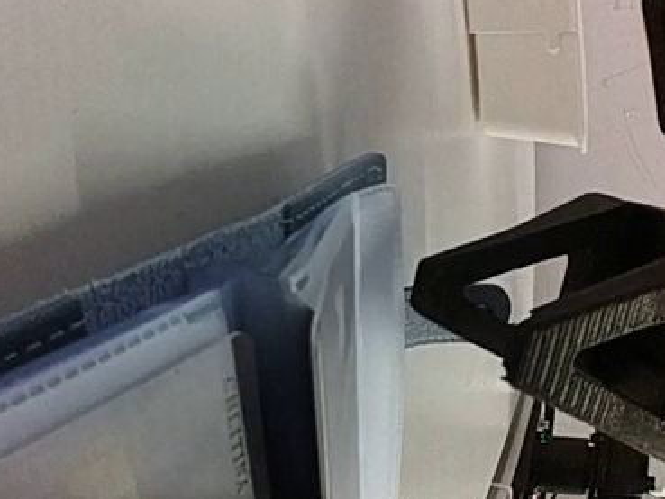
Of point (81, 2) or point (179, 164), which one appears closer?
point (81, 2)

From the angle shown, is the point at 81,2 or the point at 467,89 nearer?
the point at 81,2

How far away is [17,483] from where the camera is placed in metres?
0.06

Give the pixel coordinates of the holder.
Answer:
(33,361)

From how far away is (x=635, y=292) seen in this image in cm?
12.8

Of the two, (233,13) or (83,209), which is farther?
(233,13)

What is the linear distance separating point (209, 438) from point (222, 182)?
49 millimetres

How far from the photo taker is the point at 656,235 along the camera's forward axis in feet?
0.58

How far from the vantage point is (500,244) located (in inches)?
6.68

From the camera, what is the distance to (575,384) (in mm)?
132

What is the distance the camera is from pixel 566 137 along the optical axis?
32.0cm

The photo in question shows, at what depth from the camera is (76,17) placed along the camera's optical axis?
78mm

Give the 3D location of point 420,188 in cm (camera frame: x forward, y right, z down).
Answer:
(23.8, 3.5, -2.4)

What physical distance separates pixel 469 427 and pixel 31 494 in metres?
0.34

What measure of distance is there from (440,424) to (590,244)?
0.14 m

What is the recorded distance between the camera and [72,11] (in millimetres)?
77

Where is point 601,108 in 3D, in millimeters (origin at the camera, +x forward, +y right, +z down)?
(665, 317, -164)

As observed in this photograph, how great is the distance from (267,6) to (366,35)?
0.06 metres
